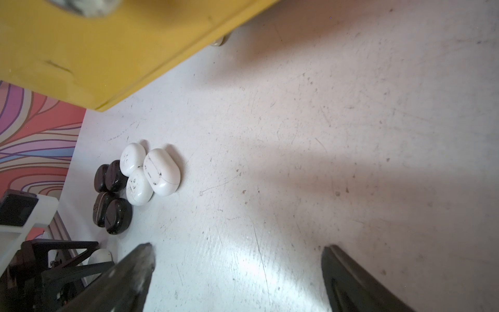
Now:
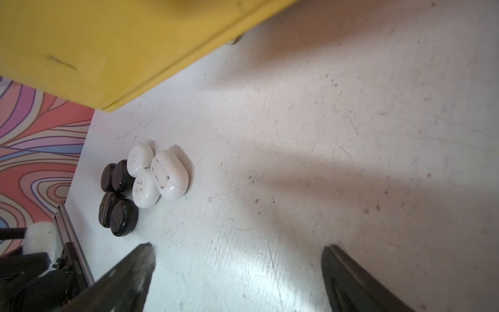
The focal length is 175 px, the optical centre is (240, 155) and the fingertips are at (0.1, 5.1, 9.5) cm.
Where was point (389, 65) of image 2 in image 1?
[356, 64]
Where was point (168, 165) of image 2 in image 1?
[160, 163]
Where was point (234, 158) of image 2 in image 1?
[223, 153]
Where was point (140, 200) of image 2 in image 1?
[134, 198]
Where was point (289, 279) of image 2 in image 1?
[273, 260]
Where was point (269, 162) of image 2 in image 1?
[254, 155]
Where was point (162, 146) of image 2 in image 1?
[154, 145]
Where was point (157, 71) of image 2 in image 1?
[146, 73]
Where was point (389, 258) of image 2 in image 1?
[356, 234]
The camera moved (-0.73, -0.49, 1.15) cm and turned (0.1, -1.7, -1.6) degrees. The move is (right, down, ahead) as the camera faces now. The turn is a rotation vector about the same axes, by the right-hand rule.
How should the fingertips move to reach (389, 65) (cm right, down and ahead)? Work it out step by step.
Match in image 1: (356, 64)
Lens distortion: small
Corrected for the turn = (356, 64) rotated by (-0.1, 1.7, 1.6) degrees = (366, 66)
Disparity in x = 366 - 389 = -23 px
Pixels from centre = 366 - 240 = 126 px
Depth = (focal length * move right - pixels from centre * move ahead) / disparity = (175 * (-0.73) - 126 * 1.15) / (-23) = (-127.75 - 144.9) / (-23) = -272.65 / (-23) = 11.9 cm
Right of the camera ≈ 10.2 cm
Down from the camera ≈ -5.7 cm
From the fingertips = (right, down, depth) - fingertips = (10.2, -5.7, 11.9) - (0.1, 5.1, 9.5) = (10.1, -10.8, 2.4) cm
Is that point where the fingertips would close? no
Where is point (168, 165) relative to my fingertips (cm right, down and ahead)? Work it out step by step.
Match in image 1: (160, 163)
Lens distortion: small
Corrected for the turn = (160, 163) rotated by (-0.1, 1.7, 1.6) degrees = (166, 161)
Disparity in y = 161 - 165 = -4 px, too small to triangulate
Depth ≈ 19.8 cm
Right of the camera = (x - centre x) * depth / focal length = (168 - 240) * 19.8 / 175 = -8.1 cm
Down from the camera = (y - centre y) * depth / focal length = (165 - 155) * 19.8 / 175 = 1.1 cm
From the fingertips = (right, down, depth) - fingertips = (-8.1, 1.1, 19.8) - (0.1, 5.1, 9.5) = (-8.2, -4.0, 10.3) cm
Is that point where the fingertips would close? no
